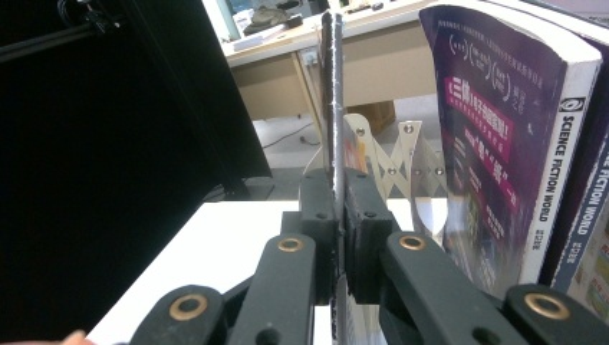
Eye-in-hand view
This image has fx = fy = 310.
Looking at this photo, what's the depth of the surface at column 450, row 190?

Close to 31.4 cm.

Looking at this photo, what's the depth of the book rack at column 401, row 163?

Close to 35.2 cm.

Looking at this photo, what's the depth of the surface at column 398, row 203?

Close to 41.6 cm.

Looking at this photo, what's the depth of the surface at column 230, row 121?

Close to 153.4 cm.

